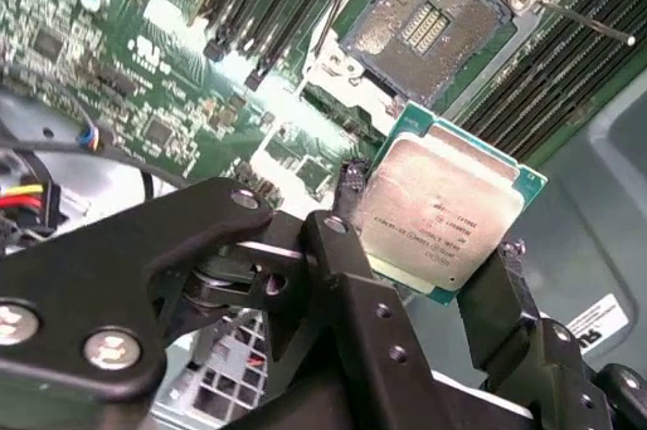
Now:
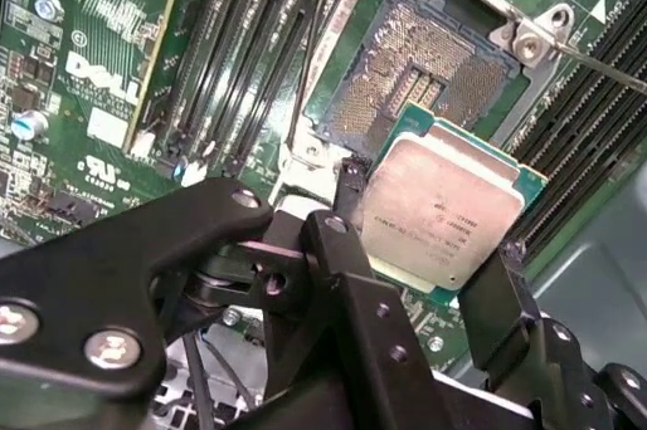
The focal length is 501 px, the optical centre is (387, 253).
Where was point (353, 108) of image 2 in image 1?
[373, 29]
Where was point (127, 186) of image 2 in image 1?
[168, 70]
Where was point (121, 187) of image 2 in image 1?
[162, 71]
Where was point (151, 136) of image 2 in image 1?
[205, 22]
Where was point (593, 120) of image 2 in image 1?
[561, 69]
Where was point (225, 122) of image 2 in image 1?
[266, 24]
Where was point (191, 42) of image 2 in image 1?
out of view
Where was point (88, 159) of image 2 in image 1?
[139, 39]
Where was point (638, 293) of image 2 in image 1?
[578, 206]
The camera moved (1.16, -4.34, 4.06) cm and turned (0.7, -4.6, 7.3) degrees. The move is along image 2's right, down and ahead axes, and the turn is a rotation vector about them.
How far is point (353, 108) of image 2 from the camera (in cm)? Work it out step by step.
Same point in image 1: (373, 29)
Lens distortion: small
With the camera's turn undone = (373, 29) rotated by (-0.7, 4.6, -7.3) degrees = (385, 38)
Parallax in y = 38 - 108 = -70 px
Pixels from centre = 38 - 253 = -215 px
Depth = (focal length · move down - pixels from centre · move ahead) / parallax = (501 · (-4.34) - (-215) · 4.06) / (-70) = (-2174.34 - (-872.9)) / (-70) = -1301.44 / (-70) = 18.6 cm
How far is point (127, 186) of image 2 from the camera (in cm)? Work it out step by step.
Same point in image 1: (168, 70)
Lens distortion: small
With the camera's turn undone = (168, 70) rotated by (-0.7, 4.6, -7.3) degrees = (195, 108)
Parallax in y = 108 - 186 = -78 px
Pixels from centre = 108 - 253 = -145 px
Depth = (focal length · move down - pixels from centre · move ahead) / parallax = (501 · (-4.34) - (-145) · 4.06) / (-78) = (-2174.34 - (-588.7)) / (-78) = -1585.64 / (-78) = 20.3 cm
